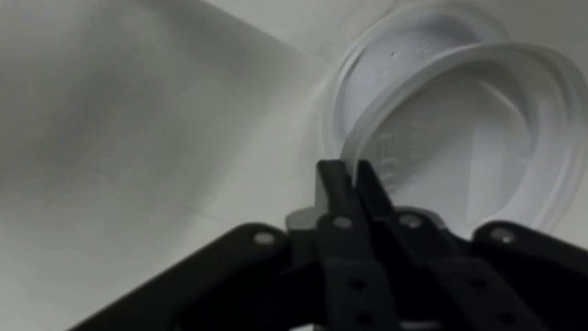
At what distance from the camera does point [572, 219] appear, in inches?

about 12.4 in

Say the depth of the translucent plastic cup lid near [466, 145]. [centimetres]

about 21.4 cm

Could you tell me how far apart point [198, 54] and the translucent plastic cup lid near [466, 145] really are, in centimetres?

about 10.4 cm

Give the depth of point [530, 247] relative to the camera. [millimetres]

about 121 mm

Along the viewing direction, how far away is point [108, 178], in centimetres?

about 21.6 cm

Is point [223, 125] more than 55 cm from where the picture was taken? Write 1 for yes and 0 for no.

0

